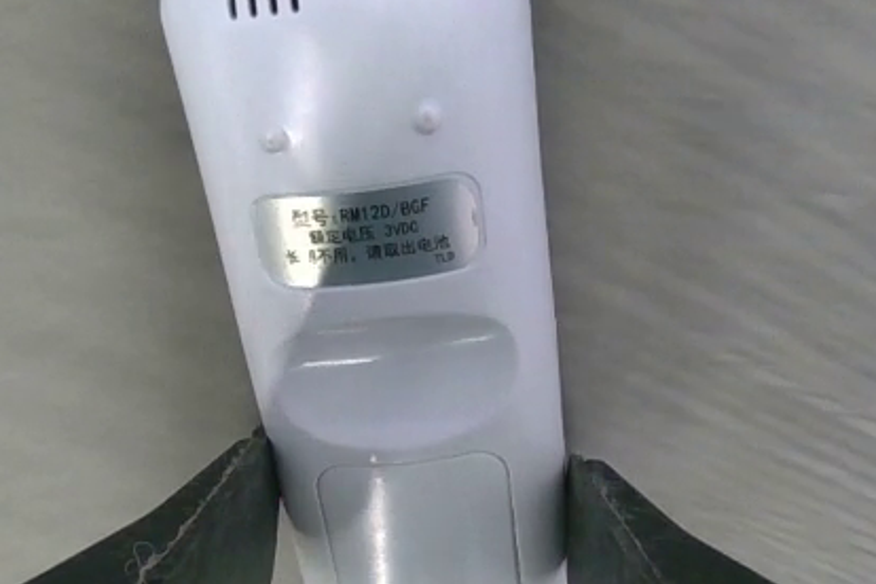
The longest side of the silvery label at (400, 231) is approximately 0.03 metres.
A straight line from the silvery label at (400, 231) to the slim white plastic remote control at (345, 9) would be 0.03 metres long.
